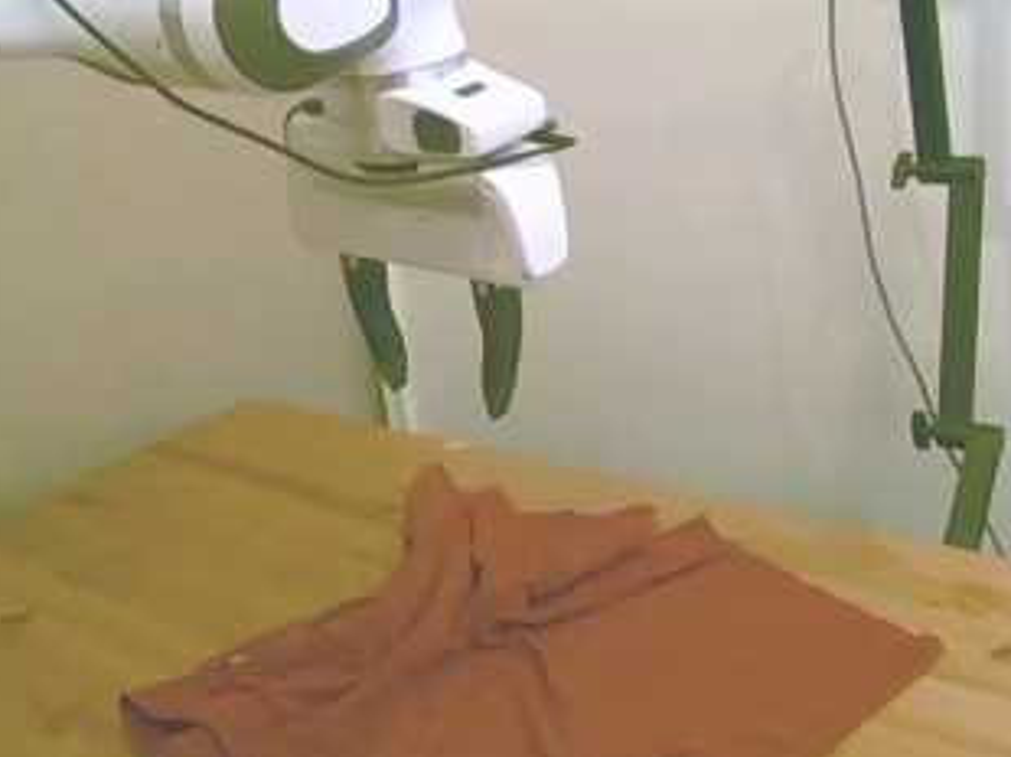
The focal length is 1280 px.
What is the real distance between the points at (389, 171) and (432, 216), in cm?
3.6
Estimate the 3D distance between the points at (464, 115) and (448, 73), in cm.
3.9
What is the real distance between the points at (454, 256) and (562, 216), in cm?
6.8
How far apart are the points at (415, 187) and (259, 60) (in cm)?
15.3
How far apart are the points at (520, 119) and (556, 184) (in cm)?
4.3
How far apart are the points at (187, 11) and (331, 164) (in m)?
0.180
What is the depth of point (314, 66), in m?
0.631
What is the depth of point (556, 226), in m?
0.707
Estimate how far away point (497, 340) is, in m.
0.753
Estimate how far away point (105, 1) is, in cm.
67.1
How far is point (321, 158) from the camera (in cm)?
78.5
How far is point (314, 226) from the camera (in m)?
0.814
